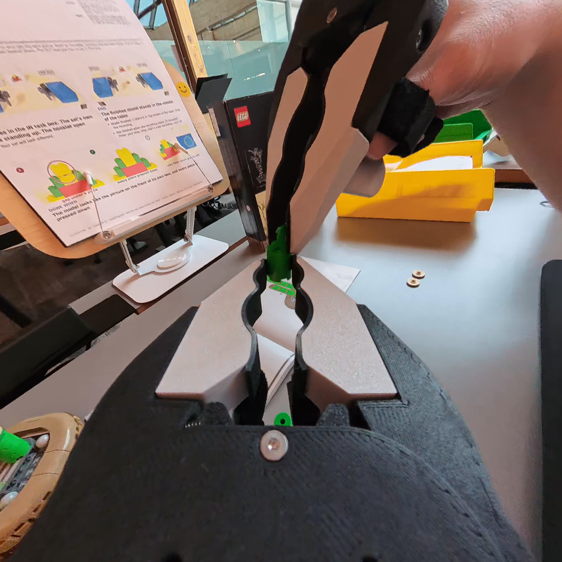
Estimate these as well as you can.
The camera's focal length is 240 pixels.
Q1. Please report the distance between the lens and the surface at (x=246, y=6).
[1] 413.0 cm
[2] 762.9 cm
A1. [1] 413.0 cm

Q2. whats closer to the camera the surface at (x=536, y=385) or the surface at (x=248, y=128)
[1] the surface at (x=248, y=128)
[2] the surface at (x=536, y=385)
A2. [2] the surface at (x=536, y=385)

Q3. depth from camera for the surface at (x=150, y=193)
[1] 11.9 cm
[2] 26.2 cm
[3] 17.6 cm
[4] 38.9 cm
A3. [4] 38.9 cm

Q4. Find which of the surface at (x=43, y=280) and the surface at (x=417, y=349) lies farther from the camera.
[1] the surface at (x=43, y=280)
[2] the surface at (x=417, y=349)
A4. [1] the surface at (x=43, y=280)

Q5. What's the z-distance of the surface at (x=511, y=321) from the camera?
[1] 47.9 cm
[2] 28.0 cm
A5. [2] 28.0 cm

